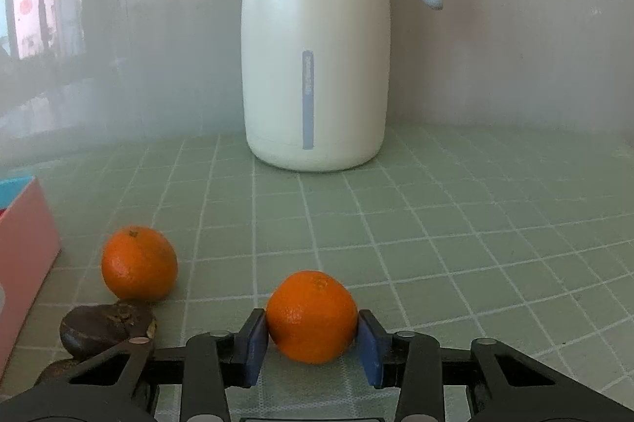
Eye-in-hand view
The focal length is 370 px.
**What is the Euclidean distance between the orange near (312, 316) and the green tabletop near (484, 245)? A rough figure will do.**
about 15 centimeters

**For the orange, is its width over 6.3 centimeters?**
no

**Which is farther out, the green tabletop or the orange?**
the green tabletop

